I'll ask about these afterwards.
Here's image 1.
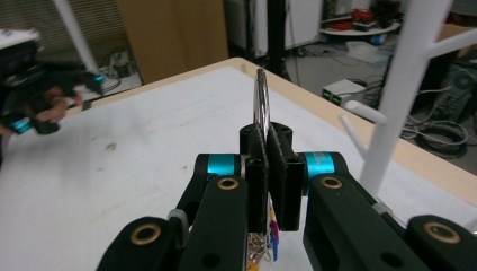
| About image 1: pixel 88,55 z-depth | 1.94 metres |
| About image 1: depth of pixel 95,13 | 2.20 metres |
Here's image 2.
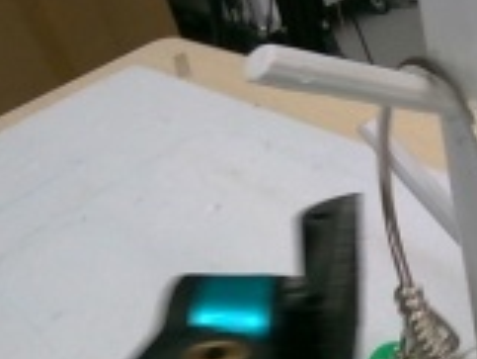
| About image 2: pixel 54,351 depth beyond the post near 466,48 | 0.20 metres |
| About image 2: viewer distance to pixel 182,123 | 0.51 metres |
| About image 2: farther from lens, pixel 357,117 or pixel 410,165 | pixel 357,117 |
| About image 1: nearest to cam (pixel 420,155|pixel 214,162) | pixel 214,162 |
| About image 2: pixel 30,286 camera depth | 0.38 metres |
